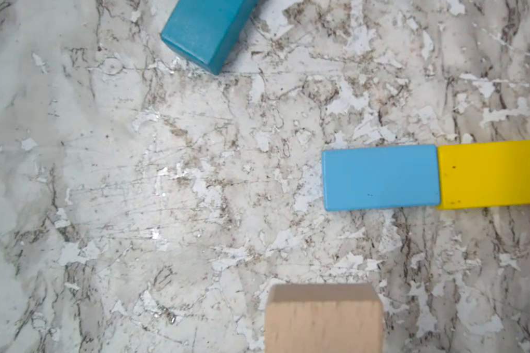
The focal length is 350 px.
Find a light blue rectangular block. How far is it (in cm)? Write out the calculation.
Position in the image: (370, 177)
Edge pixels: (323, 181), (439, 174)
Apparent size = sqrt((439 - 323)^2 + (181 - 174)^2) = 116 px
True size ≈ 5.8 cm
Depth = focal length * true size / apparent size = 350 * 5.8 / 116 = 17.5 cm
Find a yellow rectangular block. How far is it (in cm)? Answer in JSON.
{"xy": [498, 172], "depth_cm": 17.4}
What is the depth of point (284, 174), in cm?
18.8
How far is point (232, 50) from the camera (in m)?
0.191
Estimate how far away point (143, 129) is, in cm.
18.8
